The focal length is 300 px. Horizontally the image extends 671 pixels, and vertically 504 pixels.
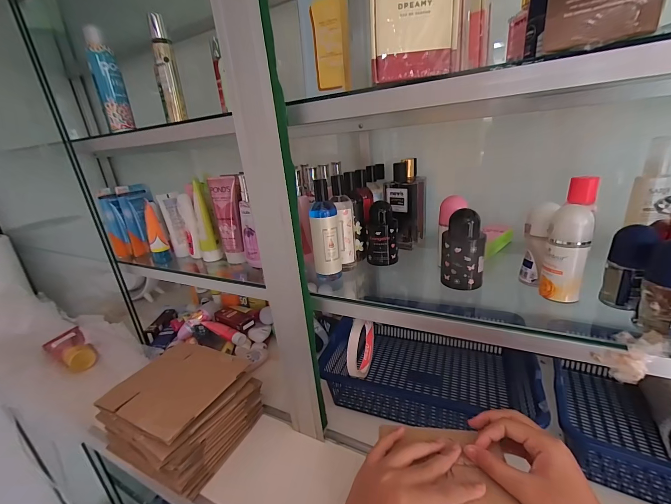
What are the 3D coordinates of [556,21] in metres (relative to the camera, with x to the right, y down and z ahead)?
(0.161, -0.167, 0.217)

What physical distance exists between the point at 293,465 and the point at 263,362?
22.1 centimetres

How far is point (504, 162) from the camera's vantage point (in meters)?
0.53

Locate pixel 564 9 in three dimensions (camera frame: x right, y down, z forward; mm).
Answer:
(163, -173, 213)

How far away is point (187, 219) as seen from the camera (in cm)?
58.0

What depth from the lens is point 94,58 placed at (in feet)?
1.70

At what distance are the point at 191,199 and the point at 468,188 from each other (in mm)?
528

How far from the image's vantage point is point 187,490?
1.349ft

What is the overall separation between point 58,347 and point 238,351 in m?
0.44

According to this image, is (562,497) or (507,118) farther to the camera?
(507,118)

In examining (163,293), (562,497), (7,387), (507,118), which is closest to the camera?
(562,497)

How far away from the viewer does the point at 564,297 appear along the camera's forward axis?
34.3 cm

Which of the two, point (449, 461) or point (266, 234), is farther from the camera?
point (266, 234)

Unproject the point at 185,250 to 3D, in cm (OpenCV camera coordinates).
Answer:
(-31.6, -0.4, 63.0)

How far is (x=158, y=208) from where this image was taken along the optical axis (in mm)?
589

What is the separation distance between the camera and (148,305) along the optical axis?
1021 mm

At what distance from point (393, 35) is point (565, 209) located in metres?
0.26

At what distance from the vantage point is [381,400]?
21.35 inches

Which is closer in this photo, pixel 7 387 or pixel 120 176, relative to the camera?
pixel 7 387

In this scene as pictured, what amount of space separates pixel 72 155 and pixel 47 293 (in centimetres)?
47.6

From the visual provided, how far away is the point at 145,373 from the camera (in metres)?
0.52

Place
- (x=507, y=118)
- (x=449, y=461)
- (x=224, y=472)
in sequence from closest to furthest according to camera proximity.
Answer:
(x=449, y=461), (x=224, y=472), (x=507, y=118)

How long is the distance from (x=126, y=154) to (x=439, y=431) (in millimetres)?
1270
